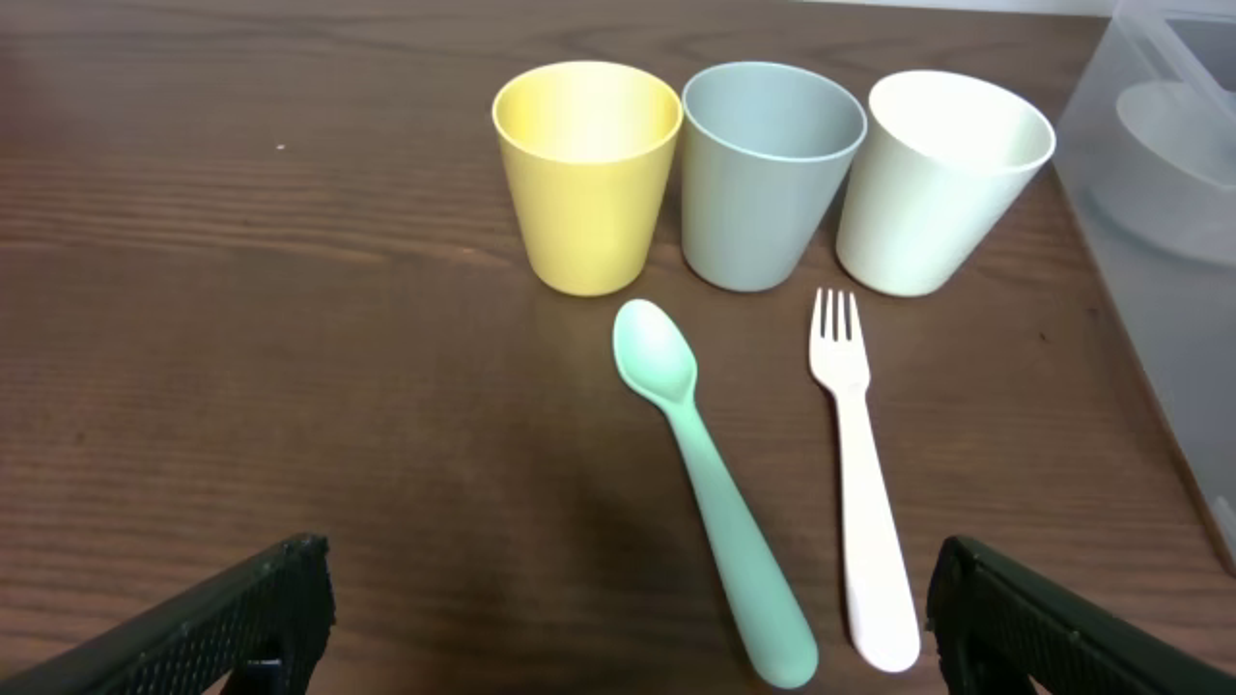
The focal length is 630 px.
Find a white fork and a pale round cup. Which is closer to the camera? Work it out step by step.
White fork: at (881, 618), depth ≈ 20.2 cm
Pale round cup: at (941, 109), depth ≈ 28.9 cm
Depths: 20.2 < 28.9
Closer to the camera: white fork
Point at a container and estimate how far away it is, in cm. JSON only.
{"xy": [1148, 122], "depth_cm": 28.5}
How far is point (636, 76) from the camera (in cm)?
26.9
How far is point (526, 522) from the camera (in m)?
0.225
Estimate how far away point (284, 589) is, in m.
0.086
